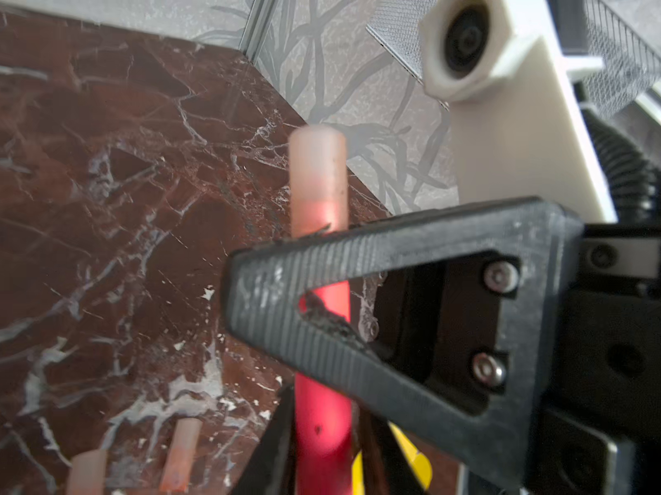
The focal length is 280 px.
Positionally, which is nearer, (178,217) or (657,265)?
(657,265)

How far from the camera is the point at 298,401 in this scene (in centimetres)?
7.5

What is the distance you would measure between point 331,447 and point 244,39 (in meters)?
0.77

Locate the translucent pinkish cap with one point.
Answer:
(317, 171)

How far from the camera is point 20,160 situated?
9.09 inches

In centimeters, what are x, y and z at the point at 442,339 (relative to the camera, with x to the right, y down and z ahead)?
(3.1, 2.4, 7.8)

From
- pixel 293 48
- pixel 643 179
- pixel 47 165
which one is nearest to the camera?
pixel 643 179

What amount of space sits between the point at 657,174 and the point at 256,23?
28.96 inches

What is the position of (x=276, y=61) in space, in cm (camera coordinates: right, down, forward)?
(-12.6, -40.7, 64.9)

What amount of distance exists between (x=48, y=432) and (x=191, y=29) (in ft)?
2.06

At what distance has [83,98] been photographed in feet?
0.98

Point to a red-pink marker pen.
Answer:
[322,398]

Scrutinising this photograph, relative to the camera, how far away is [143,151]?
1.008ft

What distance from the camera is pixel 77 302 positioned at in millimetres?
200

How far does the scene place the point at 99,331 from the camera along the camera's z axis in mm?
198

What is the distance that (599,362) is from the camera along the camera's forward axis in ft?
0.21

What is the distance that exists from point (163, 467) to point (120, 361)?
0.07m

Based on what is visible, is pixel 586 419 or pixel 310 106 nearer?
pixel 586 419

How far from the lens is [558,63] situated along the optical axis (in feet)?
0.27
